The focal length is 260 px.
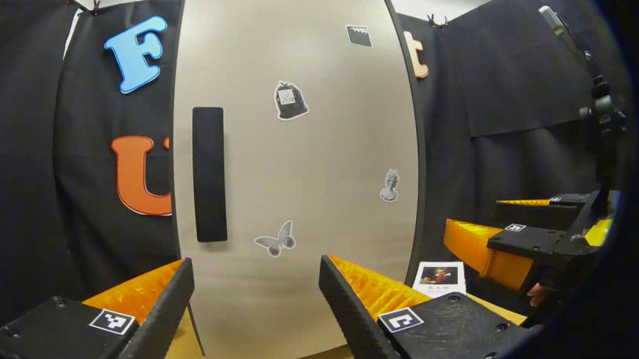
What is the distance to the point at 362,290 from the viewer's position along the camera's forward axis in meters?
0.117

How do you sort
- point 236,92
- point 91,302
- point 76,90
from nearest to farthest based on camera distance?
1. point 91,302
2. point 236,92
3. point 76,90

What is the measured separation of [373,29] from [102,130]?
83.1cm

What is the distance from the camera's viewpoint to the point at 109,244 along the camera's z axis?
0.576 meters

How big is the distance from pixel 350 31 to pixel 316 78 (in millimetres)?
113

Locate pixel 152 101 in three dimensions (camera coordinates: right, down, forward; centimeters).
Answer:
(-52.7, -27.7, 63.9)

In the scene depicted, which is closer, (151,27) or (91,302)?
(91,302)

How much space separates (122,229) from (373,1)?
3.023ft

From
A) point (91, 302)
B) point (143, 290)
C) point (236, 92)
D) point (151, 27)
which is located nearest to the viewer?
point (91, 302)

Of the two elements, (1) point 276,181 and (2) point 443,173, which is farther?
(2) point 443,173

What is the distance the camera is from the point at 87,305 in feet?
0.192

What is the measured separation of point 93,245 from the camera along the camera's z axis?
0.561 m

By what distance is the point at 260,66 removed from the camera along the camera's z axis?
0.860 ft

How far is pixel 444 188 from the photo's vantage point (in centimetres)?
84.4

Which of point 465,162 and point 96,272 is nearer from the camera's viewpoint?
point 96,272

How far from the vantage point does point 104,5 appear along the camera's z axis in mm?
522

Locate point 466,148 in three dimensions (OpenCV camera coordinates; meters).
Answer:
(0.573, -0.111, 0.843)

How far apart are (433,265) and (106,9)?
166.3 cm

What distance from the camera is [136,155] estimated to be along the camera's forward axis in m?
0.614

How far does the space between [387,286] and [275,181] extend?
19.4 cm

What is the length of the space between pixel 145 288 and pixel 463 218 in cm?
99.5

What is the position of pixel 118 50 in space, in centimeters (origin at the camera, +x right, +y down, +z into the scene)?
(-70.9, -52.6, 58.0)

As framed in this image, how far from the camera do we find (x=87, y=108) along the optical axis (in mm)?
544
